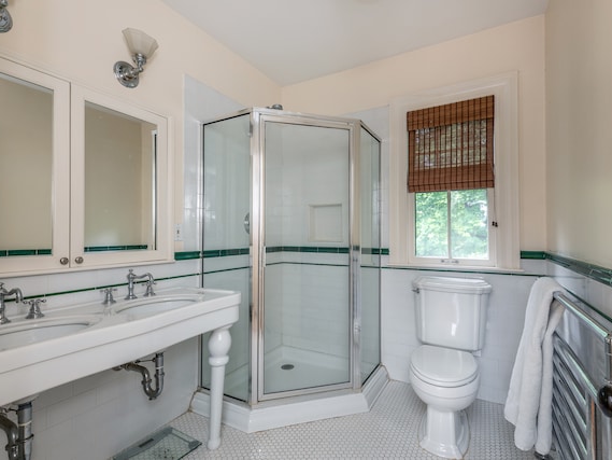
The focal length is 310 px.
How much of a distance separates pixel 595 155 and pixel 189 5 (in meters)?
2.21

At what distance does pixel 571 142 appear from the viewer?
1.32 metres

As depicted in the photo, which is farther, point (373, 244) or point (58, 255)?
point (373, 244)

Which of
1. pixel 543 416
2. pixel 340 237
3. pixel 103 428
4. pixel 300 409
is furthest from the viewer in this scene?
pixel 340 237

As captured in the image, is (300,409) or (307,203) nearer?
(300,409)

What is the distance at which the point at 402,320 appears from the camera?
2307mm

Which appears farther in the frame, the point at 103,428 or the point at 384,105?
the point at 384,105

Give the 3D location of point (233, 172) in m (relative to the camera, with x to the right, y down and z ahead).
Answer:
(-0.48, -0.38, 2.09)

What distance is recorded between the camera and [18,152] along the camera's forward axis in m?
1.32

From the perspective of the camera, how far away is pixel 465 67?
212 cm

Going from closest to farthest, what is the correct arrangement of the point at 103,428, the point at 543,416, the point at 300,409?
the point at 543,416 < the point at 103,428 < the point at 300,409

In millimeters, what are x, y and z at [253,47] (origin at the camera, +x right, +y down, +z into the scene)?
(-390, -1356, 2321)

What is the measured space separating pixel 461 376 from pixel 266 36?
2449 millimetres

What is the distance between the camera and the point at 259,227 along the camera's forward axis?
6.36 ft

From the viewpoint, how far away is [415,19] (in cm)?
197

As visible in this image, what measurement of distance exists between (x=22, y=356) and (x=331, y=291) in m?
1.73

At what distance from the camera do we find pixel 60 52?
1428 mm

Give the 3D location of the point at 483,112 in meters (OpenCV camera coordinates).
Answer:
(1.19, -0.78, 2.01)

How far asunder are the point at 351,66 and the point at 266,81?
2.44 feet

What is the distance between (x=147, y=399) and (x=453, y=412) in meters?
1.67

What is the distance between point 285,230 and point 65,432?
5.09 ft

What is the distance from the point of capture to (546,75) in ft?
5.99

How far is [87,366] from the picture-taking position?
1.06 m
